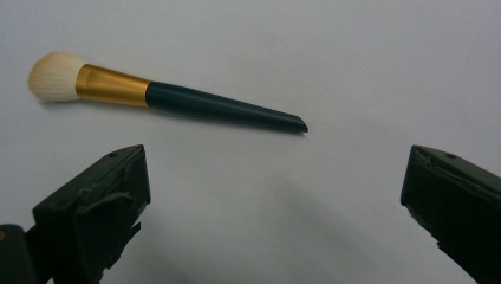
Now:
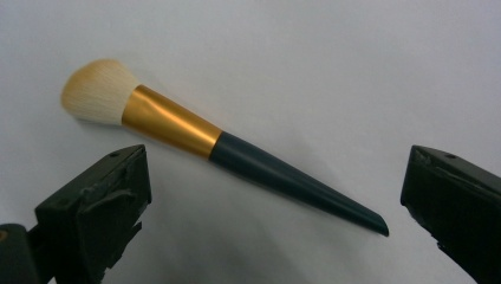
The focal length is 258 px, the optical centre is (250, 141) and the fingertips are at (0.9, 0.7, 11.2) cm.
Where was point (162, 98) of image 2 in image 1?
[103, 69]
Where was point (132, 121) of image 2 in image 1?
[85, 89]
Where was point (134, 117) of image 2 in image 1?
[85, 86]
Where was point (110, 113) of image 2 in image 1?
[66, 89]
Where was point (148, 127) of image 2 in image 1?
[98, 90]
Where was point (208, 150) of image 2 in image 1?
[143, 95]
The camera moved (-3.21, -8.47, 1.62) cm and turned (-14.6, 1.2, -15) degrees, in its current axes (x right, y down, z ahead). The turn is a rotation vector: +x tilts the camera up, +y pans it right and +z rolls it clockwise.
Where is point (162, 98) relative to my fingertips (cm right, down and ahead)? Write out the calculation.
In image 1: (103, 69)
Lens distortion: small
With the camera's turn undone = (103, 69) rotated by (14.6, -1.2, 15) degrees = (112, -54)
Shift in y = -54 - 98 = -152 px
Pixels from centre = -54 - 141 = -195 px
Depth = (focal length * move down - pixels from centre * move ahead) / shift = (258 * (-8.47) - (-195) * 1.62) / (-152) = (-2185.26 - (-315.9)) / (-152) = -1869.36 / (-152) = 12.3 cm
Right of the camera = (x - centre x) * depth / focal length = (162 - 250) * 12.3 / 258 = -4.2 cm
Down from the camera = (y - centre y) * depth / focal length = (98 - 141) * 12.3 / 258 = -2.0 cm
From the fingertips = (right, down, depth) - fingertips = (-4.2, -2.0, 12.3) - (0.9, 0.7, 11.2) = (-5.1, -2.7, 1.1) cm
Is that point where the fingertips would close? no
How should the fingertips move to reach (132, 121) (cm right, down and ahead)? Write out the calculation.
In image 1: (85, 89)
Lens distortion: small
With the camera's turn undone = (85, 89) rotated by (14.6, -1.2, 15) degrees = (89, -35)
Shift in y = -35 - 121 = -156 px
Pixels from centre = -35 - 141 = -176 px
Depth = (focal length * move down - pixels from centre * move ahead) / shift = (258 * (-8.47) - (-176) * 1.62) / (-156) = (-2185.26 - (-285.12)) / (-156) = -1900.14 / (-156) = 12.2 cm
Right of the camera = (x - centre x) * depth / focal length = (132 - 250) * 12.2 / 258 = -5.6 cm
Down from the camera = (y - centre y) * depth / focal length = (121 - 141) * 12.2 / 258 = -0.9 cm
From the fingertips = (right, down, depth) - fingertips = (-5.6, -0.9, 12.2) - (0.9, 0.7, 11.2) = (-6.5, -1.6, 1.0) cm
Is that point where the fingertips would close? no
